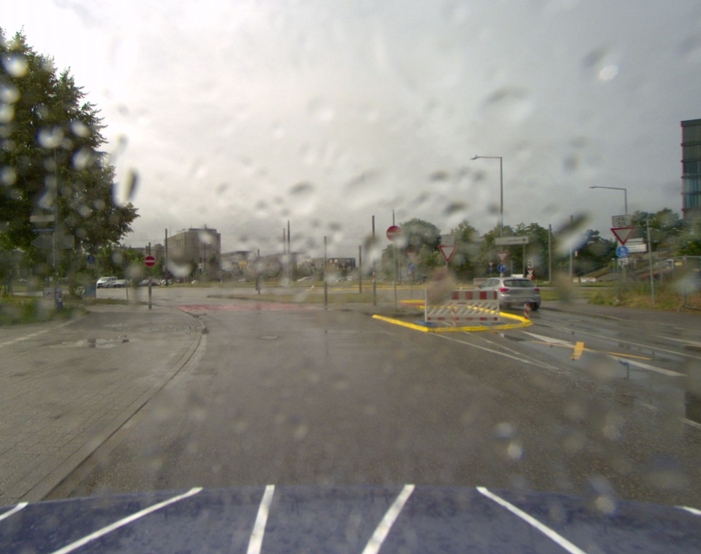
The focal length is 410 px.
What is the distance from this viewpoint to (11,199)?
45.2 feet

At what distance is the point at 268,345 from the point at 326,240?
1156 cm

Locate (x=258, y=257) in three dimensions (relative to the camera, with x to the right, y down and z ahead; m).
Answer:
(-7.05, -1.45, 29.72)

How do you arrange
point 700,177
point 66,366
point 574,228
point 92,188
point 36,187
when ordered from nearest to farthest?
1. point 66,366
2. point 36,187
3. point 92,188
4. point 574,228
5. point 700,177

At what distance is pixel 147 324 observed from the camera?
13749mm

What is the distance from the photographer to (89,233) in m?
23.3

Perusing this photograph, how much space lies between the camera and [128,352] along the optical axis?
327 inches

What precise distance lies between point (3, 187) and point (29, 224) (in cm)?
338

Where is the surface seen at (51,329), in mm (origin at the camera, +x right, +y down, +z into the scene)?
(-9676, 1696, 11656)

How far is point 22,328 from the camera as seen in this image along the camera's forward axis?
12145 mm

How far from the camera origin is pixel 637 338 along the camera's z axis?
1196 cm

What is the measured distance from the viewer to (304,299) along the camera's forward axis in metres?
25.1

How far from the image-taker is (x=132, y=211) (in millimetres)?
27719

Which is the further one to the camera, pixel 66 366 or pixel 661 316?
pixel 661 316

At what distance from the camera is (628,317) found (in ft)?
54.5

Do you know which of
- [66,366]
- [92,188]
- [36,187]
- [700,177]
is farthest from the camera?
[700,177]

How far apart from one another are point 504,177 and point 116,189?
86.7 feet

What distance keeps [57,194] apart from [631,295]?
85.3 ft

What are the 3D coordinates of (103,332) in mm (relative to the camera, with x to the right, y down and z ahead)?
(-7685, 1704, 11510)

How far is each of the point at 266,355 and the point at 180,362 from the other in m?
1.79

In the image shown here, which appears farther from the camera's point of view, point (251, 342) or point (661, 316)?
point (661, 316)

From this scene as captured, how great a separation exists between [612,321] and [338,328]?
9.59 metres
